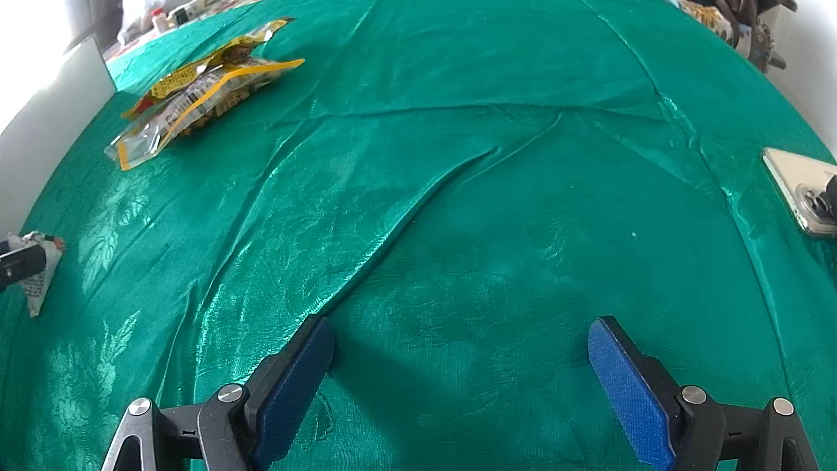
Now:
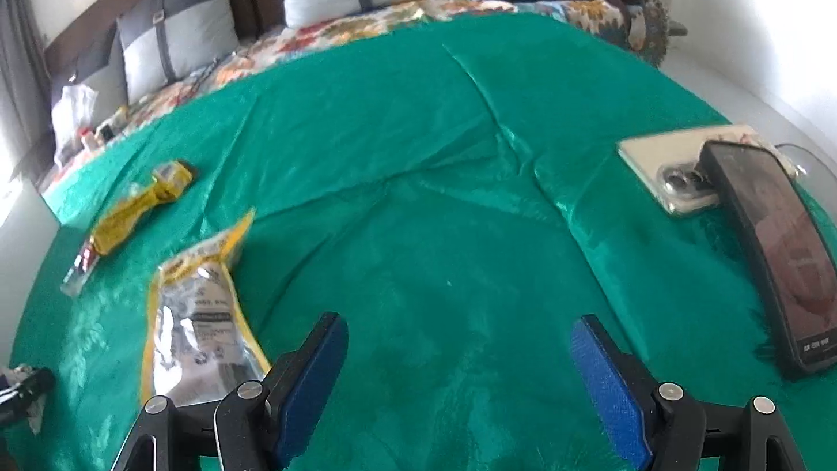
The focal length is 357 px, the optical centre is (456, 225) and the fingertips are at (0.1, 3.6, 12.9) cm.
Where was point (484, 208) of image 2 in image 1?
[659, 170]
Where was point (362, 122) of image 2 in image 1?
[514, 46]
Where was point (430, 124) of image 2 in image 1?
[591, 70]
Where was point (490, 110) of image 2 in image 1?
[649, 77]
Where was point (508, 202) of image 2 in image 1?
[680, 170]
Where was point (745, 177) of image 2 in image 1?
out of view
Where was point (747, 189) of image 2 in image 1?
out of view
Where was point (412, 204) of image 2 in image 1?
[589, 142]
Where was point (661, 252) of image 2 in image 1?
[798, 261]
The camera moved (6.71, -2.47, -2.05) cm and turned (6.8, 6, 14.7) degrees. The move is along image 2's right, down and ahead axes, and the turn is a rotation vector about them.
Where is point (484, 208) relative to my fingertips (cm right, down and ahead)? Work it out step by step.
Match in image 1: (659, 170)
Lens distortion: too large to triangulate
Depth ~ 20.2 cm
Right of the camera = (x - centre x) * depth / focal length = (484 - 456) * 20.2 / 357 = 1.6 cm
Down from the camera = (y - centre y) * depth / focal length = (208 - 225) * 20.2 / 357 = -1.0 cm
Offset = (right, down, depth) - fingertips = (1.6, -1.0, 20.2) - (0.1, 3.6, 12.9) = (1.5, -4.6, 7.3) cm
Would the fingertips close on that exact spot? no
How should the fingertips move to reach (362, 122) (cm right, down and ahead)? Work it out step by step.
Match in image 1: (514, 46)
Lens distortion: too large to triangulate
Depth ~ 29.1 cm
Right of the camera ~ -8.1 cm
Down from the camera ~ -8.8 cm
Offset = (right, down, depth) - fingertips = (-8.1, -8.8, 29.1) - (0.1, 3.6, 12.9) = (-8.2, -12.4, 16.2) cm
Would the fingertips close on that exact spot? no
